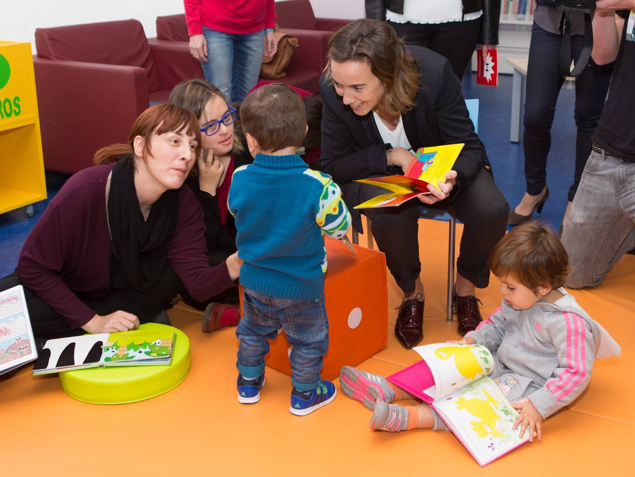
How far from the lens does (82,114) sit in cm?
355

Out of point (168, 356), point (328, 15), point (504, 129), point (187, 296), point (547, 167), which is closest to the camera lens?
point (168, 356)

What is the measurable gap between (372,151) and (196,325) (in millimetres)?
834

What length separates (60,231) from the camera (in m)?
1.92

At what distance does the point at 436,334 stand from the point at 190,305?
87cm

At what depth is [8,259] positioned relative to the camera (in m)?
2.84

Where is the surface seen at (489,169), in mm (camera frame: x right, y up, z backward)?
(571, 227, -2248)

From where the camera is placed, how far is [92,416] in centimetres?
184

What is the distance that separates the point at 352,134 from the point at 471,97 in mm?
3719

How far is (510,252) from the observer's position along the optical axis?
1661 millimetres

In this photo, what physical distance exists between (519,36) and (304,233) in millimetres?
5714

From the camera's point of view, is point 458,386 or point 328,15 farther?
point 328,15

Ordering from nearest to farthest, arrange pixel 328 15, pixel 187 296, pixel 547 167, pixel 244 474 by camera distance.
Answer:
pixel 244 474 < pixel 187 296 < pixel 547 167 < pixel 328 15

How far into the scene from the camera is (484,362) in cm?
177

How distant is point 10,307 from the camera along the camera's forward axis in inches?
77.3

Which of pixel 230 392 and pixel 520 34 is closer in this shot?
pixel 230 392

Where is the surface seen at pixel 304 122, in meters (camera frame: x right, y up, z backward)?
(-0.03, 0.29, -1.69)

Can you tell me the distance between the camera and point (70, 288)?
2.07 meters

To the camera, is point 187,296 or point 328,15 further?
point 328,15

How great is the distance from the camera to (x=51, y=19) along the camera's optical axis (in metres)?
3.97

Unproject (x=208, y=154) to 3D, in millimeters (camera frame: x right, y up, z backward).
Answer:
(-353, 271, -2194)

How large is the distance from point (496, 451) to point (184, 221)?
3.73 ft

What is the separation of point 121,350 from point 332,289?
629 millimetres
